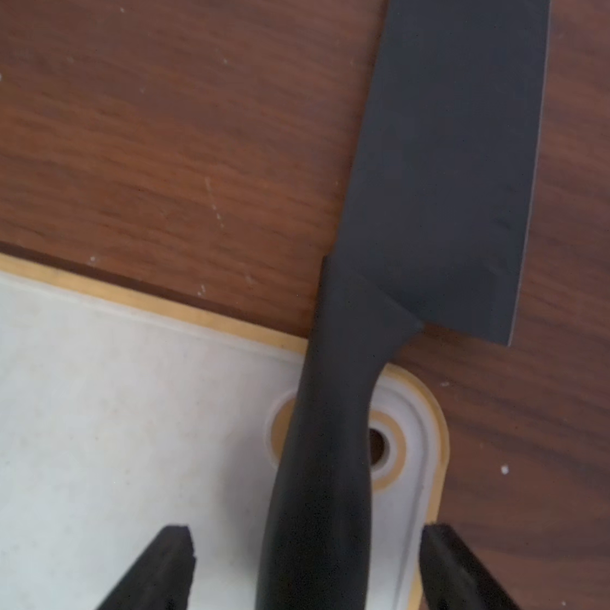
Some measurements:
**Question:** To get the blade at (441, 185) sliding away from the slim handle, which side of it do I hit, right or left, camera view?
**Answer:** left

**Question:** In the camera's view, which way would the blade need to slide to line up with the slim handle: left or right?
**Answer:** left

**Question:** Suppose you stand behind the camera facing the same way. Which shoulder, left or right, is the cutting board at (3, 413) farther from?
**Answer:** right

